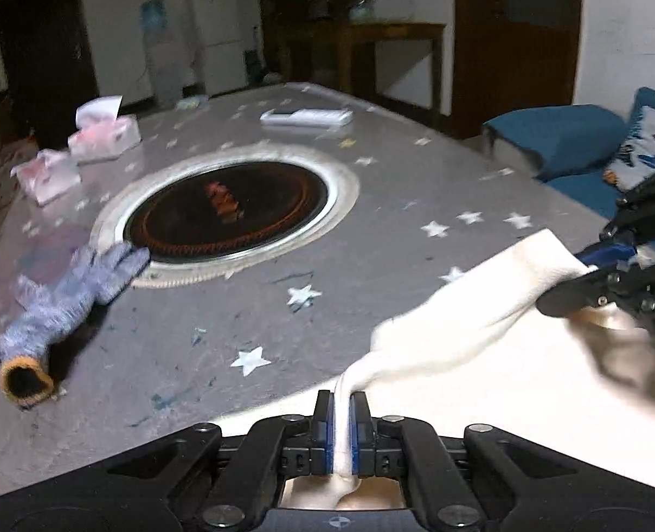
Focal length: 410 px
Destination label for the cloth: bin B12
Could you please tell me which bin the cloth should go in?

The cloth should go in bin B12.

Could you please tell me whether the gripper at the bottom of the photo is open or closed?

Closed on the cream fabric

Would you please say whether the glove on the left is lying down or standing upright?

Lying down

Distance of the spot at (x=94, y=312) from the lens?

Around 30.2 centimetres.

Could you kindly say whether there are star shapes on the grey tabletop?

Yes, there are white star shapes on the grey tabletop.

